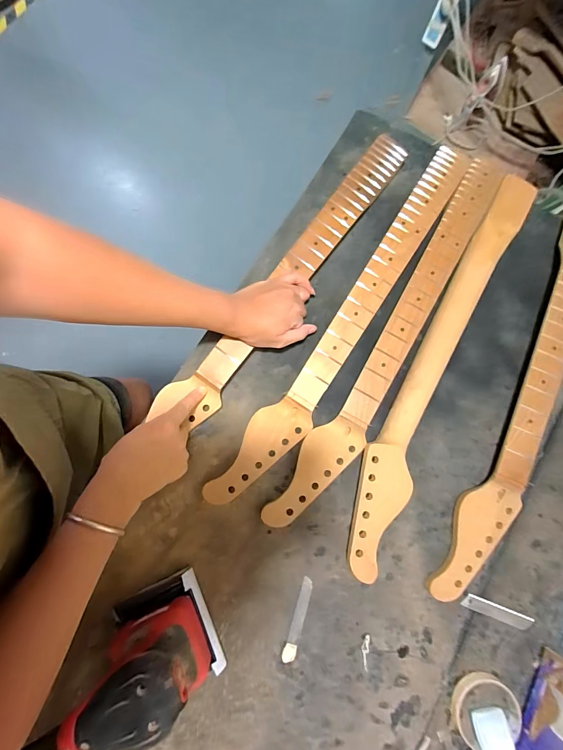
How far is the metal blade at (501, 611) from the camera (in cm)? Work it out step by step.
Opposite edges: (463, 598), (531, 626)
True size ~ 10.0 cm
Size in pixels = sqrt((531 - 463)**2 + (626 - 598)**2) = 74 px
Focal length ~ 330 px
Depth = focal length * true size / size in pixels = 330 * 10.0 / 74 = 44.6 cm
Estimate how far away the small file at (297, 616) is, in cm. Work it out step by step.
Opposite edges: (309, 578), (284, 664)
True size ~ 12.0 cm
Size in pixels = sqrt((309 - 284)**2 + (664 - 578)**2) = 90 px
Depth = focal length * true size / size in pixels = 330 * 12.0 / 90 = 44.0 cm
